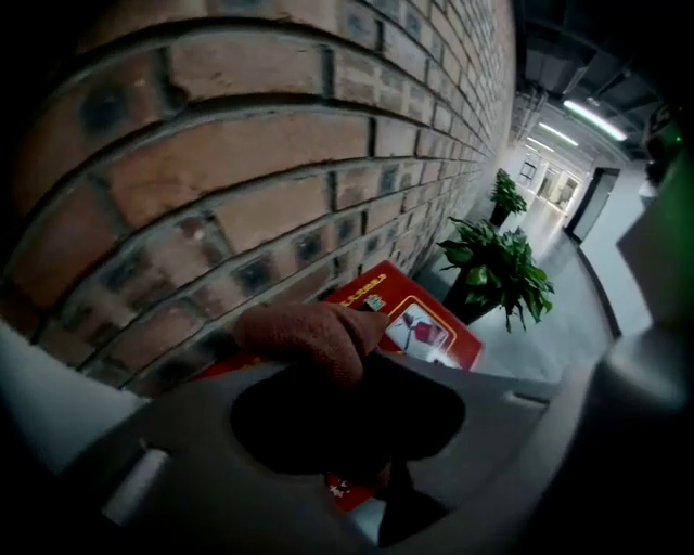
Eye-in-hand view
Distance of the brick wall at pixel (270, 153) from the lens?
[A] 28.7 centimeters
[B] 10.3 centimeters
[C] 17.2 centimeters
B
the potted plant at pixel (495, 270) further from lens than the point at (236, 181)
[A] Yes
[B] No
A
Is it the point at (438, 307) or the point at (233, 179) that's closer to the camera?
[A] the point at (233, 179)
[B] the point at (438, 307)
A
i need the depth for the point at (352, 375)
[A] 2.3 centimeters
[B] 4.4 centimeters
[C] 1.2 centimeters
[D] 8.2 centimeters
D
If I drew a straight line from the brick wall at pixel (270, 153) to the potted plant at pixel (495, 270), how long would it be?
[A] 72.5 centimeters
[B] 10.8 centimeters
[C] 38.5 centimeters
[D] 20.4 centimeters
A
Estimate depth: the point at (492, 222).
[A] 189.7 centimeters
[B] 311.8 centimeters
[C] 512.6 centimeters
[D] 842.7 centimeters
A
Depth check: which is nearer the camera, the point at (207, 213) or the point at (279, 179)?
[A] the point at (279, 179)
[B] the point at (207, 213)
B
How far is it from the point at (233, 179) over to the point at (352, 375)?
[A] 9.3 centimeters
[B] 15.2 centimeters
B
